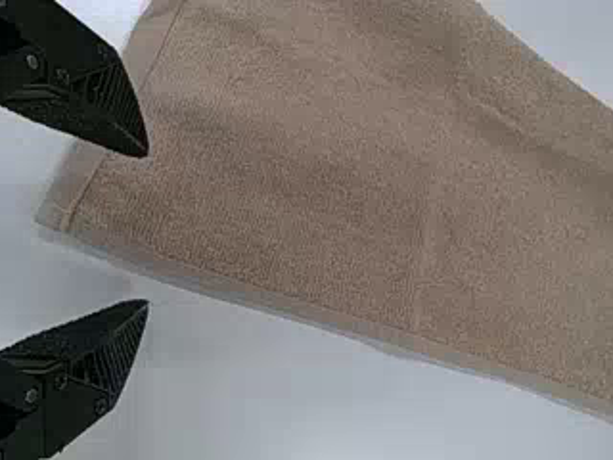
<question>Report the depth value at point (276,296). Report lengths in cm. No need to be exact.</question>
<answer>around 22 cm</answer>
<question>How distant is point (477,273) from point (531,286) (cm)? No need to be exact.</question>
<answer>around 5 cm</answer>
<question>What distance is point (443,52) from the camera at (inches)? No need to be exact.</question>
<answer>around 11 in</answer>
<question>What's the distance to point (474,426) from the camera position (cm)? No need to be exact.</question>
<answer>around 25 cm</answer>
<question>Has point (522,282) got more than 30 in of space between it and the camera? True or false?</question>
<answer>false</answer>
